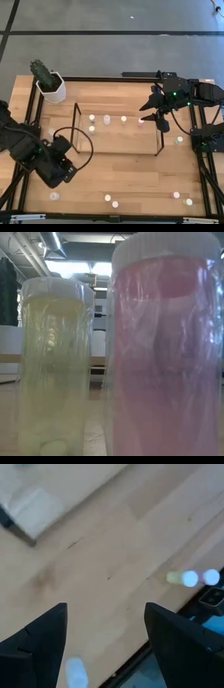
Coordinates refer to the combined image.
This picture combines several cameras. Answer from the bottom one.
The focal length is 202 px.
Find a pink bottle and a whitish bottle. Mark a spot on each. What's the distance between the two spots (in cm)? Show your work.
Pink bottle: at (210, 576), depth ≈ 34.1 cm
Whitish bottle: at (75, 672), depth ≈ 32.1 cm
Offset across the image ≈ 27.6 cm
Depth offset = 34.1 - 32.1 = 2.0 cm
Total distance = sqrt(offset across the image^2 + depth offset^2) = sqrt(27.6^2 + 2.0^2) = 27.7 cm
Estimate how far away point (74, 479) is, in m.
0.31
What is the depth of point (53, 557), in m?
0.35
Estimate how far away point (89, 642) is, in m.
0.37
